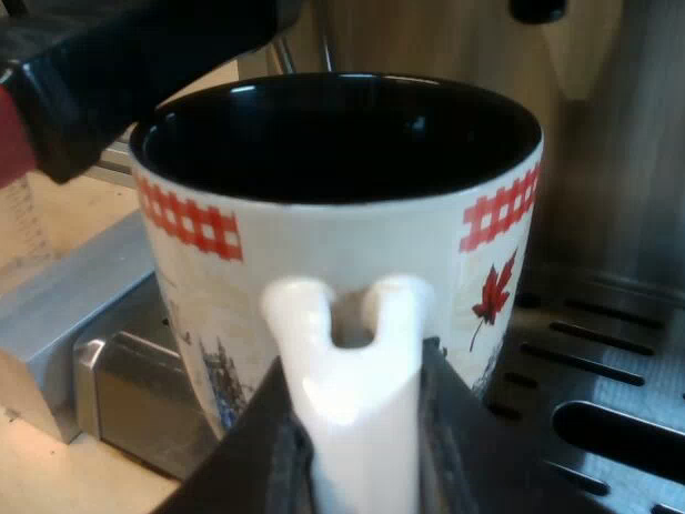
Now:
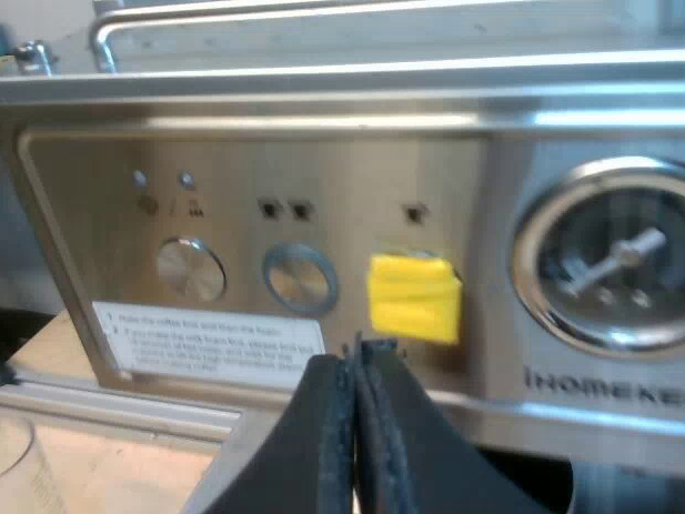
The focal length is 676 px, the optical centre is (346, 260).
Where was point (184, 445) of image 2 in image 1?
hidden
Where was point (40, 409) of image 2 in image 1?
hidden
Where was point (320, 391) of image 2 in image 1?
on the gripper
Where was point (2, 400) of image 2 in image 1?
hidden
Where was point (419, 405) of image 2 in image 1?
on the gripper
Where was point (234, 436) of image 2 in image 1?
hidden
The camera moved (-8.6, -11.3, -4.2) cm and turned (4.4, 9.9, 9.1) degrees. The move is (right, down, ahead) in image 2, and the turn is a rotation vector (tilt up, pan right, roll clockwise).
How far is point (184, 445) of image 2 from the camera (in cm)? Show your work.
In image 1: hidden, so can't triangulate
Depth: about 52.9 cm
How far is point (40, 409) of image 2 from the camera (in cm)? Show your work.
In image 1: hidden, so can't triangulate
Depth: about 59.9 cm
